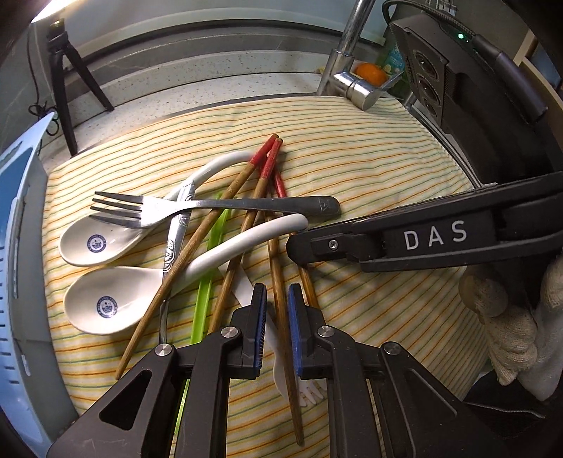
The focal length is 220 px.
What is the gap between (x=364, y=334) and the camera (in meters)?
0.127

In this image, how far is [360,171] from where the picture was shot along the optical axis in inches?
7.49

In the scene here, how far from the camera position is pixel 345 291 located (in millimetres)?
139

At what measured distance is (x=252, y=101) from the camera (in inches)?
8.24

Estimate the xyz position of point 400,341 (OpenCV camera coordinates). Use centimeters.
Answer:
(8.9, 7.8, 12.5)

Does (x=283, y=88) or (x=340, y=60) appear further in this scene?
(x=283, y=88)

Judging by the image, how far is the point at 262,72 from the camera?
32.6cm

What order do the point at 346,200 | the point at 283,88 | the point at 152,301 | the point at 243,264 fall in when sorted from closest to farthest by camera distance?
the point at 152,301
the point at 243,264
the point at 346,200
the point at 283,88

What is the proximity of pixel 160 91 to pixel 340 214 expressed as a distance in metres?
0.349

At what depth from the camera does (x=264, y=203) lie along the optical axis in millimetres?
143

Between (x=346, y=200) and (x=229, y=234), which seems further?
(x=346, y=200)

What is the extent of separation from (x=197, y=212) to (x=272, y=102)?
0.527ft

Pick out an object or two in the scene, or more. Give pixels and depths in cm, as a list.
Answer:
- striped cloth (369, 169): 19.5 cm

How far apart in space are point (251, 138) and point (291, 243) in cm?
11.1

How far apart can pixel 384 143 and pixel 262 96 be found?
19.0 cm

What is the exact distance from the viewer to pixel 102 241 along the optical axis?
11.2 centimetres

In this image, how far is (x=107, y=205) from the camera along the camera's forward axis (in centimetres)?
12.9

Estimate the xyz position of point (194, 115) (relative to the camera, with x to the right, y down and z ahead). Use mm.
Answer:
(-85, -121, 184)
